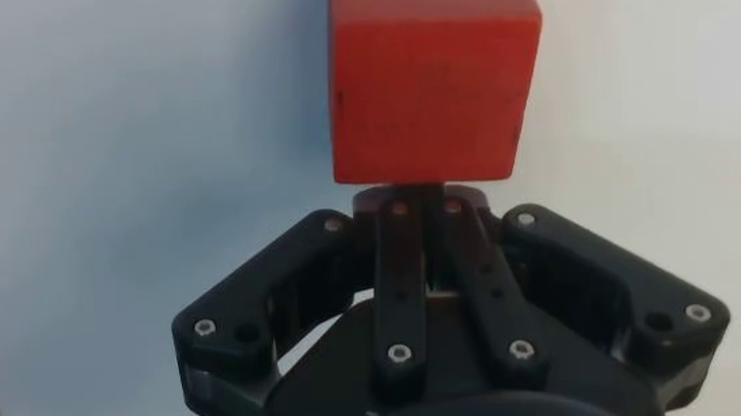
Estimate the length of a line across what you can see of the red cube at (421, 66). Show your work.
True size ~ 4.4 cm
Endpoints: (330, 66), (534, 66)
Size in the image = 534 - 330 = 204 px
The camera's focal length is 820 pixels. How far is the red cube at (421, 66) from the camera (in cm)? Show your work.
Depth = focal length * true size / size in the image = 820 * 4.4 / 204 = 17.7 cm
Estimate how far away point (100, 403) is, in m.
0.385
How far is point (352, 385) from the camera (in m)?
0.141
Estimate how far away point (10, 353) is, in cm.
35.9
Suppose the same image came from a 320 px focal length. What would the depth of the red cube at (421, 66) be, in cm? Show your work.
Depth = focal length * true size / size in the image = 320 * 4.4 / 204 = 6.9 cm
